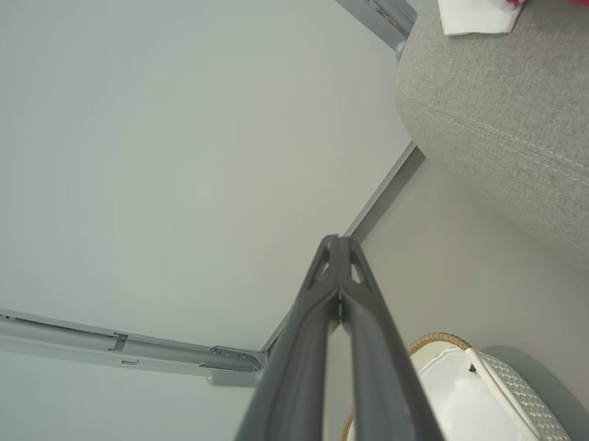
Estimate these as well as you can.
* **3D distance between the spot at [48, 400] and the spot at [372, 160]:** 92 centimetres.
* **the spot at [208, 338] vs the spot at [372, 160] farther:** The spot at [208, 338].
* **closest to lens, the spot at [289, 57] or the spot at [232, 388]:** The spot at [289, 57].
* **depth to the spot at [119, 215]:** 73 centimetres.
